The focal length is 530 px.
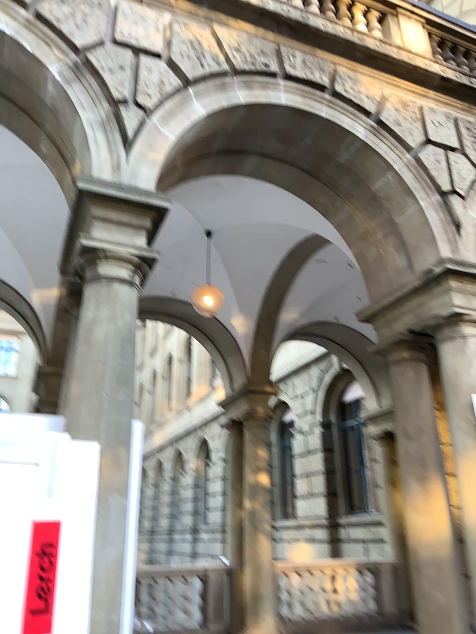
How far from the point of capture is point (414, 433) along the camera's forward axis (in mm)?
4727

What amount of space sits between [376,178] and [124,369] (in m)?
3.03

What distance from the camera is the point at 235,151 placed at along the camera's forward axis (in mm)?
4762

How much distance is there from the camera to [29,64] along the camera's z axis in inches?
150

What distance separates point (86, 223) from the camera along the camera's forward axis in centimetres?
348

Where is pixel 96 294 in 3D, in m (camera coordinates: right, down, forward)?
(-0.88, -0.10, 3.31)

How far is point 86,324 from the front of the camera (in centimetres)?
331

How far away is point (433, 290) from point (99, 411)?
121 inches

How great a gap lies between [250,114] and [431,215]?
1.85 meters

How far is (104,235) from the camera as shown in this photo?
11.1 feet

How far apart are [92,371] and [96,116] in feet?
6.08

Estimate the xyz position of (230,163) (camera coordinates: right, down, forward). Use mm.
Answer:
(-59, -1349, 4844)

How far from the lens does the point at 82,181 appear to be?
11.8 feet

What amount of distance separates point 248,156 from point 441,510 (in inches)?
138

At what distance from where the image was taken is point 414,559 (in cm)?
444

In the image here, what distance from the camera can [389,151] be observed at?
4824 millimetres

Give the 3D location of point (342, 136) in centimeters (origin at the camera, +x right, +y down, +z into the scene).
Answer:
(95, -158, 478)

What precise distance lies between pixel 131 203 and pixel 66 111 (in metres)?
1.01
